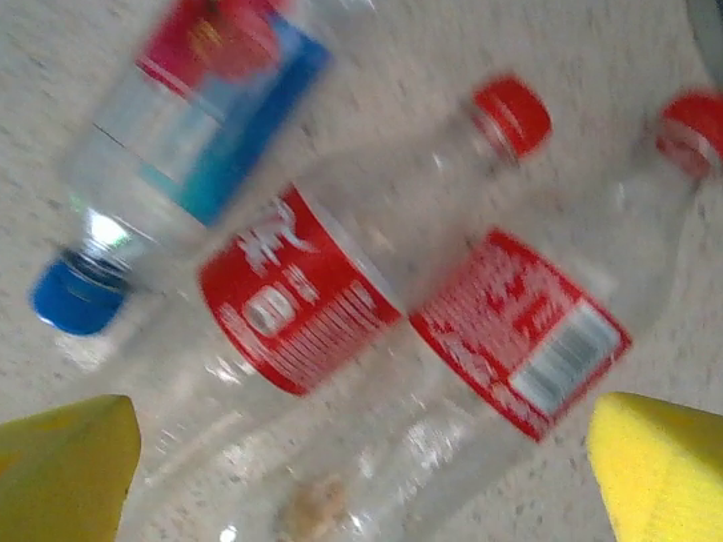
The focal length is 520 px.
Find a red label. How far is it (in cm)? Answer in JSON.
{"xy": [289, 298], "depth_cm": 15.9}
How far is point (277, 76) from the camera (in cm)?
16.9
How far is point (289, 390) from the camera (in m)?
0.168
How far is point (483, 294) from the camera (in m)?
0.168
